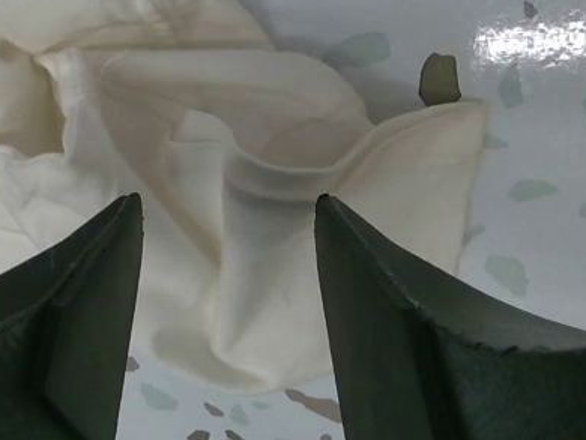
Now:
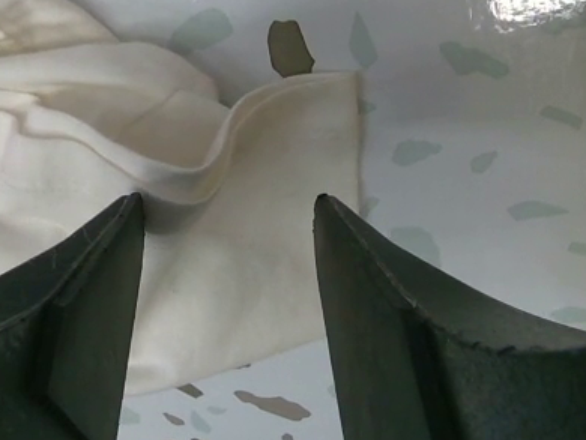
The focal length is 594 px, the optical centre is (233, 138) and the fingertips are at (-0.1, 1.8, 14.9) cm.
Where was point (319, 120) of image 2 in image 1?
[448, 149]
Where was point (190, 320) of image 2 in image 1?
[299, 330]
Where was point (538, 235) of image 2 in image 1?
out of view
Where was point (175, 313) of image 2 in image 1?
[284, 322]
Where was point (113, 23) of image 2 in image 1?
[273, 30]
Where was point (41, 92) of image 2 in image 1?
[195, 90]
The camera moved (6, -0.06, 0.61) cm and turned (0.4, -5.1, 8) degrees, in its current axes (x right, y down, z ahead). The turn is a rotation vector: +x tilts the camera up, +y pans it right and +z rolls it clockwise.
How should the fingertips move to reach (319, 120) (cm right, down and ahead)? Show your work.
Match in image 1: (448, 149)
Lens distortion: small
Corrected for the turn = (448, 149) rotated by (-0.4, 5.1, -8) degrees = (509, 119)
Parallax in x = 509 - 319 = 190 px
Pixels from centre = 509 - 233 = 276 px
Depth = (focal length * move right - pixels from centre * move ahead) / parallax = (594 * 6 - 276 * 0.61) / 190 = (3564 - 168.36) / 190 = 3395.64 / 190 = 17.9 cm
Right of the camera = (x - centre x) * depth / focal length = (319 - 233) * 17.9 / 594 = 2.6 cm
Down from the camera = (y - centre y) * depth / focal length = (120 - 138) * 17.9 / 594 = -0.5 cm
Offset = (right, down, depth) - fingertips = (2.6, -0.5, 17.9) - (-0.1, 1.8, 14.9) = (2.7, -2.3, 3.0) cm
Between the fingers? no
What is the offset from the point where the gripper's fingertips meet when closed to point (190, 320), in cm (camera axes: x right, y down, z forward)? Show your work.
Match in image 1: (299, 330)
Lens distortion: small
Corrected for the turn = (299, 330) rotated by (-0.4, 5.1, -8) degrees = (380, 323)
Parallax in x = 380 - 190 = 190 px
Pixels from centre = 380 - 233 = 147 px
Depth = (focal length * move right - pixels from centre * move ahead) / parallax = (594 * 6 - 147 * 0.61) / 190 = (3564 - 89.67) / 190 = 3474.33 / 190 = 18.3 cm
Right of the camera = (x - centre x) * depth / focal length = (190 - 233) * 18.3 / 594 = -1.3 cm
Down from the camera = (y - centre y) * depth / focal length = (320 - 138) * 18.3 / 594 = 5.6 cm
Offset = (right, down, depth) - fingertips = (-1.3, 5.6, 18.3) - (-0.1, 1.8, 14.9) = (-1.2, 3.8, 3.4) cm
Between the fingers? no
